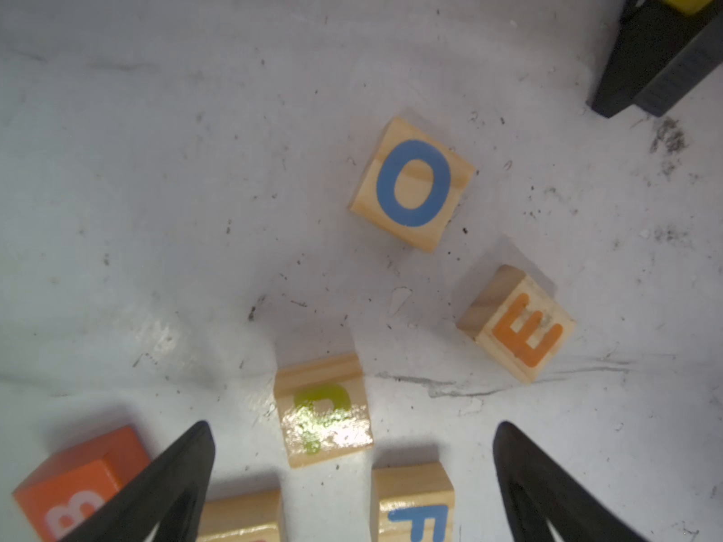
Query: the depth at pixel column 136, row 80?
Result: roughly 89 mm
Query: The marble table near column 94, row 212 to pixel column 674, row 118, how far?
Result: roughly 212 mm
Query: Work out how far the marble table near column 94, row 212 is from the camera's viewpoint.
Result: roughly 94 mm
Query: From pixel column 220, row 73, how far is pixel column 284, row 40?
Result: roughly 22 mm
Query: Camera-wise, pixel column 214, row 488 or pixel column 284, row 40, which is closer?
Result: pixel column 284, row 40
